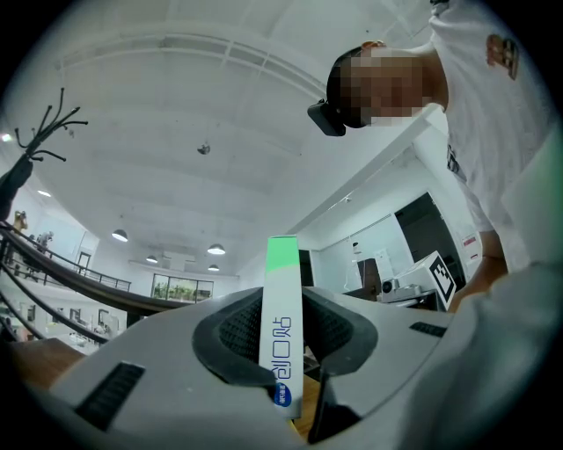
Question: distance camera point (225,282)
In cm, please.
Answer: ~783.1 centimeters

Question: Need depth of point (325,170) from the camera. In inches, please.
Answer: ~89.9 inches

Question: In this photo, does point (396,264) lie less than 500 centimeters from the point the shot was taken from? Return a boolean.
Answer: true

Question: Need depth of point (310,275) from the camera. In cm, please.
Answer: ~470.5 centimeters

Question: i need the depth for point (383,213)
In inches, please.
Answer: ~127.6 inches

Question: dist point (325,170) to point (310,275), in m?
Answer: ~3.793 meters

